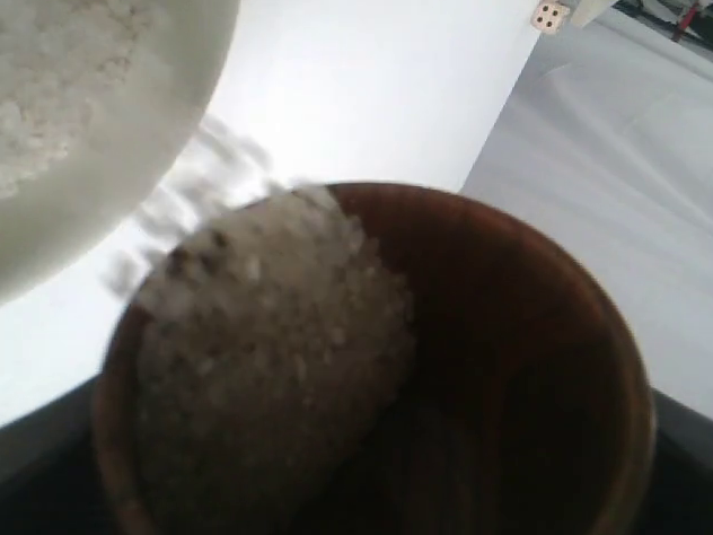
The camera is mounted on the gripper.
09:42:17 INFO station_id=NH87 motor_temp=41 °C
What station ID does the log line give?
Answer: The station ID in the log line is NH87.
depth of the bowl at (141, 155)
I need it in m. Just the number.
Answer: 0.144
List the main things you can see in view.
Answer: Brown cup, pale bowl, small grains, white surface, grey surface
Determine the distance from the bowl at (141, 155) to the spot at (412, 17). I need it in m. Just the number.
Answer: 0.222
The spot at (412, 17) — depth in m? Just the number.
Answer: 0.313
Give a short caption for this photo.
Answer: Brown cup of grains beside a pale bowl
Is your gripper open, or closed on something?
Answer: Closed on a brown cup
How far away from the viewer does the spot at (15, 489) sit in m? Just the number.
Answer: 0.065
